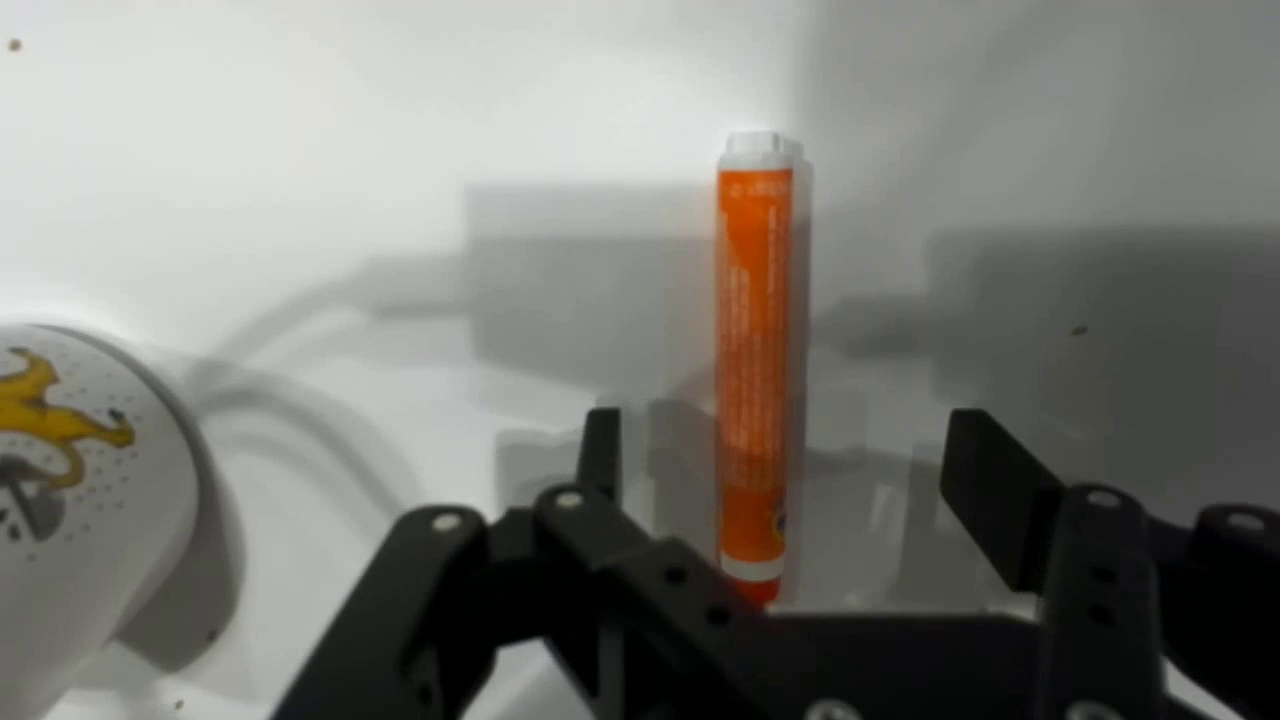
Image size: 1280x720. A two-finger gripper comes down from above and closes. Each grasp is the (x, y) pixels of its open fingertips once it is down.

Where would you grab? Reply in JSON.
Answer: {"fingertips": [[668, 376], [826, 371]]}

